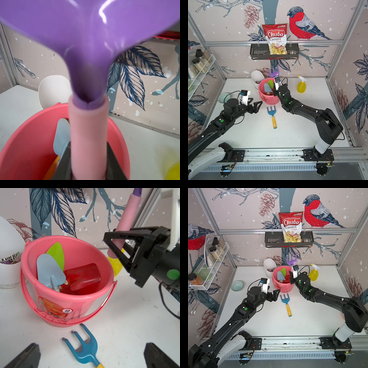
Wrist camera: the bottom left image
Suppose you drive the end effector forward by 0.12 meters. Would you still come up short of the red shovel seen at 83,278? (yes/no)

yes

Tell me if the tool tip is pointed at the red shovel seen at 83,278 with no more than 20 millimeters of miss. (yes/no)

no

